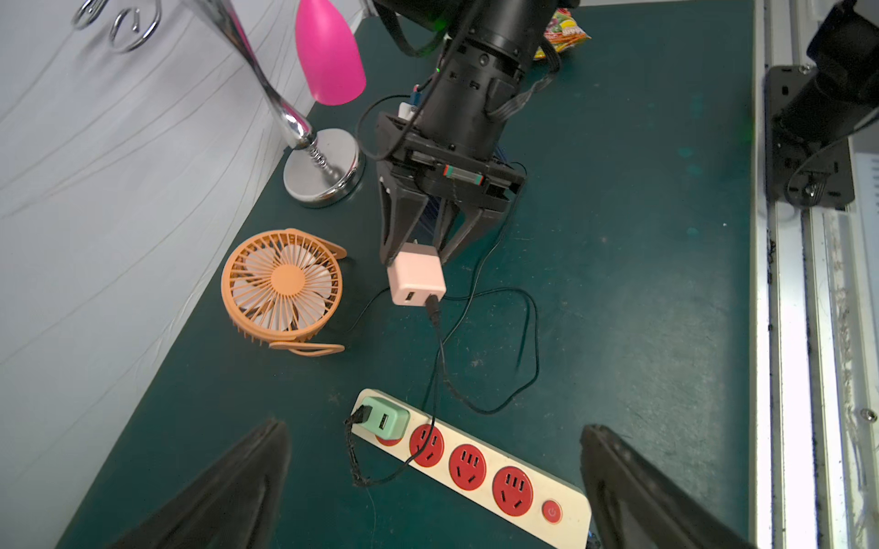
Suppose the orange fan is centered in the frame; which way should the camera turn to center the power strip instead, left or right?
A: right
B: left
A
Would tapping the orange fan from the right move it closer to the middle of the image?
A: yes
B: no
B
